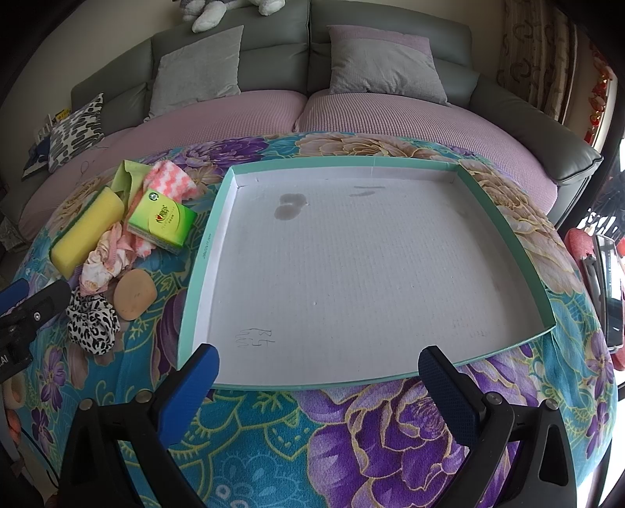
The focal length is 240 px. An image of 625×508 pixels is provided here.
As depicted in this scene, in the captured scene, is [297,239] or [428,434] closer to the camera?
[428,434]

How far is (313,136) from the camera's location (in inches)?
14.09

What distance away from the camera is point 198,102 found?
0.596m

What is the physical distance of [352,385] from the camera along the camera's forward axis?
0.430 feet

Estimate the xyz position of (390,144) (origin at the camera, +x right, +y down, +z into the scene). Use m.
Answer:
(0.122, -0.217, 0.342)

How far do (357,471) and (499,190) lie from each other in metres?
0.379

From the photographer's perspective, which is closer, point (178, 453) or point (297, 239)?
point (178, 453)

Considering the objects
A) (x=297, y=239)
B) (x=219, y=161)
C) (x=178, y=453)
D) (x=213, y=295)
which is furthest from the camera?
(x=219, y=161)

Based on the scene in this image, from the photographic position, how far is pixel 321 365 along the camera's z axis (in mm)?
152

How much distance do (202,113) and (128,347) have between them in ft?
2.149

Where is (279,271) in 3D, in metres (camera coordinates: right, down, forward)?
(-0.031, -0.003, 0.195)

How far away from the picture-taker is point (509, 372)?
0.449 feet

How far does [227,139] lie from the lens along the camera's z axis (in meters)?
0.374

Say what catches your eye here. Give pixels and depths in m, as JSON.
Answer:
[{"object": "shallow green-edged white tray", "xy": [205, 250], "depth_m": 0.183}]

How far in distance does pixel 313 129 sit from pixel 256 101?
27.0cm

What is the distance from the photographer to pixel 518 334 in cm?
15.1

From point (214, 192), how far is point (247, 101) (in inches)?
19.64

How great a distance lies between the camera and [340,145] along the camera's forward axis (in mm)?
331
